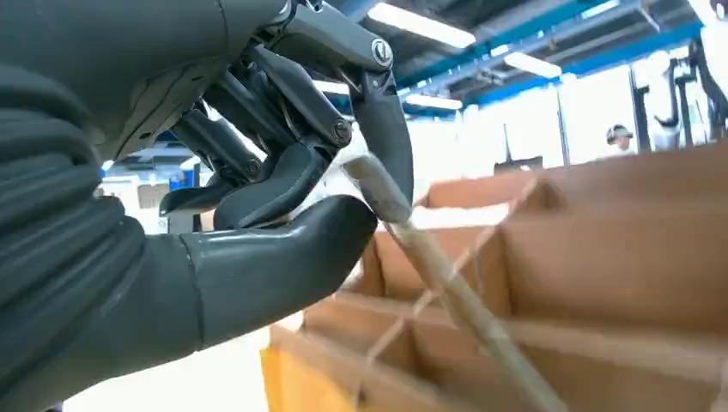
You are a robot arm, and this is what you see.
If I'm looking through this camera, how far away is point (658, 174), in inches?
Answer: Roughly 7 inches from the viewpoint.
If I'm looking through this camera, how far away is point (686, 178), in inches?
Answer: Roughly 7 inches from the viewpoint.
If I'm looking through this camera, how far away is point (646, 178), in inches?
Answer: Roughly 7 inches from the viewpoint.
If I'm looking through this camera, how far away is point (667, 63), in inches?
Answer: Roughly 56 inches from the viewpoint.
